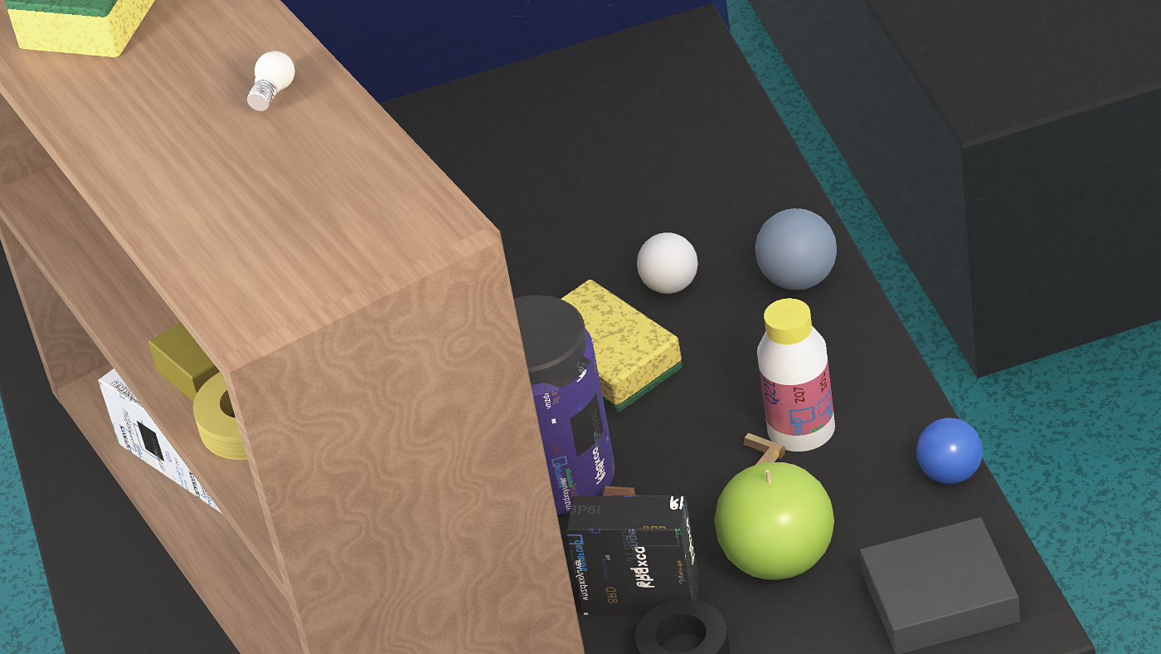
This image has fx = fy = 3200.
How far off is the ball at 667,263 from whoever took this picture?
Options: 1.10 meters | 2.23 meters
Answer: 2.23 meters
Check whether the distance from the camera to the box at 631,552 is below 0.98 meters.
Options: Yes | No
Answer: No
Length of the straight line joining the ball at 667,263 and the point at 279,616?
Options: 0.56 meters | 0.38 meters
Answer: 0.38 meters
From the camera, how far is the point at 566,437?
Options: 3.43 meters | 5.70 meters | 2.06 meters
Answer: 2.06 meters
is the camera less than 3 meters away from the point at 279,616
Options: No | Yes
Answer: Yes
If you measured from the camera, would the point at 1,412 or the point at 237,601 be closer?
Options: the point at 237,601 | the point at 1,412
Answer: the point at 237,601
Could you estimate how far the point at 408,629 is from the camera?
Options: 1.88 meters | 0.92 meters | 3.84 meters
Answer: 1.88 meters
